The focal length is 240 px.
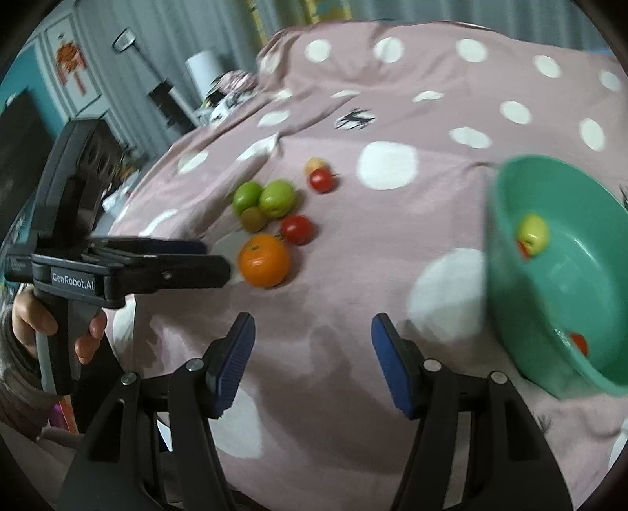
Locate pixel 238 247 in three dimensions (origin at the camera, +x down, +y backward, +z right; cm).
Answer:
(-1.0, -24.4, -8.0)

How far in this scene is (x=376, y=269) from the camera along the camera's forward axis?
188 millimetres

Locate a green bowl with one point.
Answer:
(589,299)

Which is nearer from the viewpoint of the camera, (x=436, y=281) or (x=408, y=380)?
(x=408, y=380)

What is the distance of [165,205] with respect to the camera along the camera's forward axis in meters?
0.342

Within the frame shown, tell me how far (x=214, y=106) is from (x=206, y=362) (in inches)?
33.92

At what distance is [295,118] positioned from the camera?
1.396 feet

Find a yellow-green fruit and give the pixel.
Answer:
(533, 233)

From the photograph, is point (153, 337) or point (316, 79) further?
point (316, 79)

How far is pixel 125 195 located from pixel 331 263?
979 millimetres

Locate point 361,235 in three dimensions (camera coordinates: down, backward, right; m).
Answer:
(-0.019, -0.218, 0.042)

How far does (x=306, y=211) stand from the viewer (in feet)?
0.843

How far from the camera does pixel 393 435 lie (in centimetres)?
9.6

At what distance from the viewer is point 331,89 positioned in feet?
1.689

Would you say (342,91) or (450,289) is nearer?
(450,289)

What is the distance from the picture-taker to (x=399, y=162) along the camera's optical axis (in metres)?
0.250

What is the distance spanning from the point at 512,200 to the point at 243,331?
0.228 m

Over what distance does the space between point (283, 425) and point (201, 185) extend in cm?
36.0

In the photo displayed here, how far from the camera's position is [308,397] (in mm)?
130
